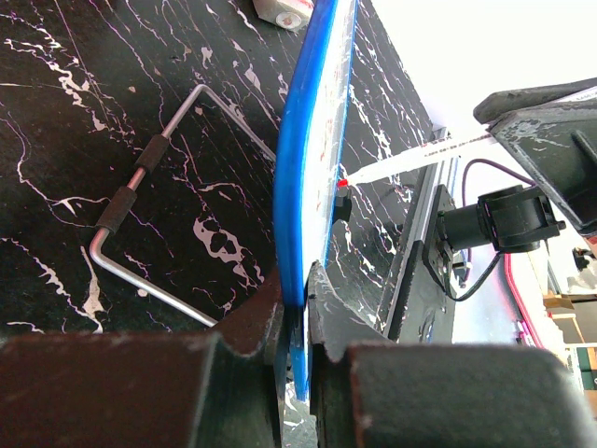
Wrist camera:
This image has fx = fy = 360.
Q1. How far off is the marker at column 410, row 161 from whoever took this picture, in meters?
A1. That's 0.18 meters.

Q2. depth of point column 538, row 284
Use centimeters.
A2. It's about 103 centimeters away.

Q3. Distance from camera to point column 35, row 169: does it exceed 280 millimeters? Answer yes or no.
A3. No

